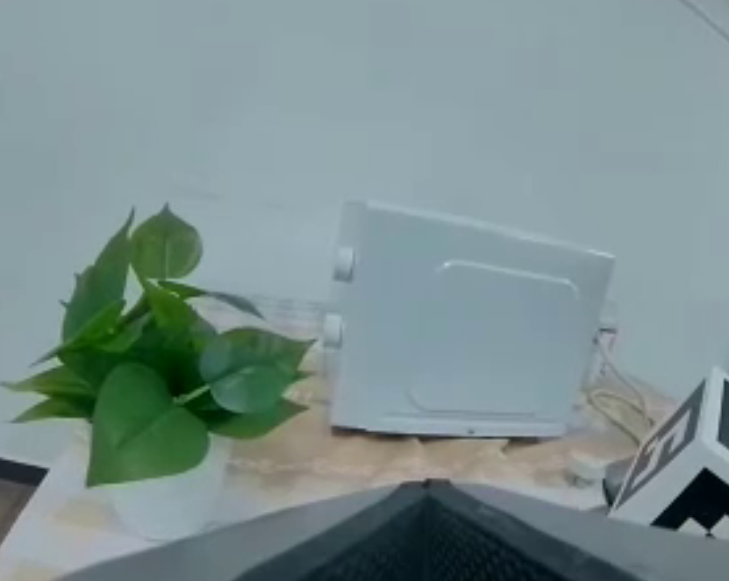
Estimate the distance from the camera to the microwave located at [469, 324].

40.1 cm

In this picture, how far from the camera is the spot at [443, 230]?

37.9 cm

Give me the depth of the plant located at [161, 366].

22.9 cm

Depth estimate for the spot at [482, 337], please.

40.6 cm

